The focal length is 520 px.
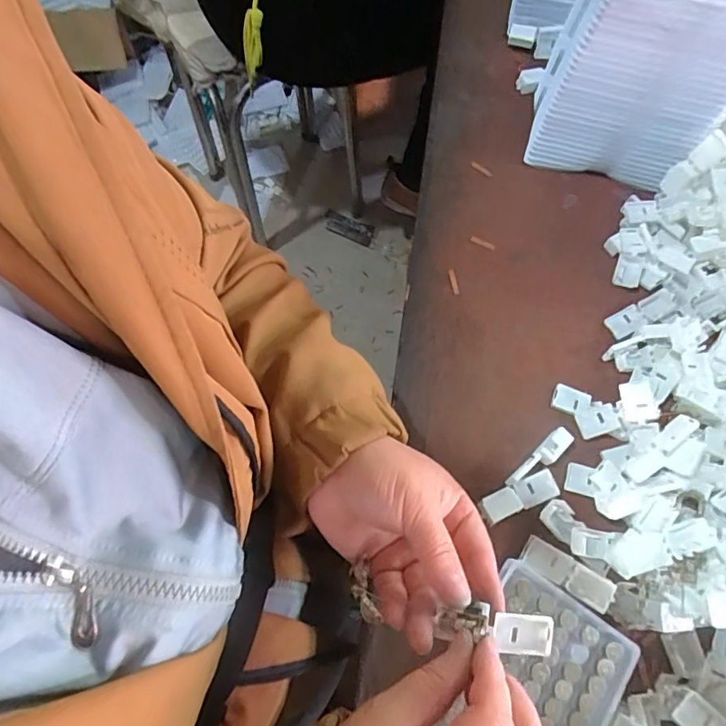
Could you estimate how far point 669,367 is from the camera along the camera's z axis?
15.41 inches

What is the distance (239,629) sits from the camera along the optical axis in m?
0.299

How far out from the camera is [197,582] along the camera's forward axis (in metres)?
0.228

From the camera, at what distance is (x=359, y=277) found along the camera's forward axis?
1308 mm

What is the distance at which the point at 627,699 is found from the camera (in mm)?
309

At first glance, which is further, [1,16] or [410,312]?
[410,312]

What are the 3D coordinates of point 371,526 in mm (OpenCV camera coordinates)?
(5, 91, 285)

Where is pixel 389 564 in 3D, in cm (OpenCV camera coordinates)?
(1.5, 11.6, 29.6)

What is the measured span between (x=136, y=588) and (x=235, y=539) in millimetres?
51

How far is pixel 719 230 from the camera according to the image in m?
0.410

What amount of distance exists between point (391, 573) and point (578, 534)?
130 mm

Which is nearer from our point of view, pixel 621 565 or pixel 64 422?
pixel 64 422

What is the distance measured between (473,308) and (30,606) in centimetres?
33.6

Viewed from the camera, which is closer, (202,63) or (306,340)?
(306,340)

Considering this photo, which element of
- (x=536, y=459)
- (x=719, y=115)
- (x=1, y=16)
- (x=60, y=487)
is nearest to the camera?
(x=1, y=16)

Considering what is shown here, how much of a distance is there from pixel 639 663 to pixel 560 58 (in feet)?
1.748

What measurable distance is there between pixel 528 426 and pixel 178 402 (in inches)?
10.29

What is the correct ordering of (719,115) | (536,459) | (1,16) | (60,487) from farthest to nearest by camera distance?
(719,115)
(536,459)
(60,487)
(1,16)

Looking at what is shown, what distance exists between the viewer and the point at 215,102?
3.161 feet

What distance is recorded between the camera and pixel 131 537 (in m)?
0.225

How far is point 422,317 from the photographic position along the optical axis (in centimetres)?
40.8

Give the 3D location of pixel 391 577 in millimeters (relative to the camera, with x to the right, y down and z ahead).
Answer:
(16, 121, 290)

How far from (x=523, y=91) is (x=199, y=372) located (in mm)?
464
